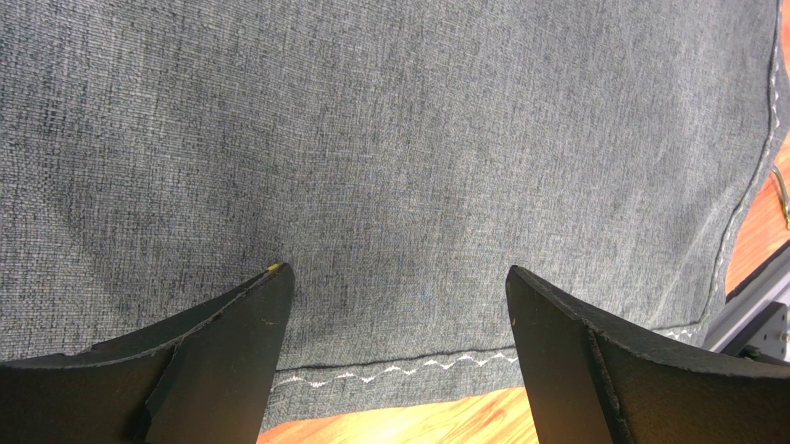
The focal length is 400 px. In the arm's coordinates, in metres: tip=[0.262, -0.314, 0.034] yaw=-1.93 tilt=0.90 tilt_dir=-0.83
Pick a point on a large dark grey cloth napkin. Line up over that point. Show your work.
Large dark grey cloth napkin: pixel (404, 145)
Where the gripper would land: (368, 264)
Gap right in the image ~ 0.016 m
Gap up in the image ~ 0.051 m
Image right, in the arm's axes = (cos(yaw), sin(yaw)) = (cos(-1.93), sin(-1.93)) = (-0.352, -0.936)
Image up, in the arm's axes = (-sin(yaw), cos(yaw)) = (0.936, -0.352)
Move = gap right * image right + gap up * image up = 0.016 * (-0.352, -0.936) + 0.051 * (0.936, -0.352) = (0.042, -0.033) m
New position = tip + move = (0.262, -0.314) + (0.042, -0.033) = (0.304, -0.347) m
Distance to move = sqrt(0.042**2 + (-0.033)**2) = 0.053 m
Lined up before moving (within 0.02 m)? 0.053 >= 0.02, so no
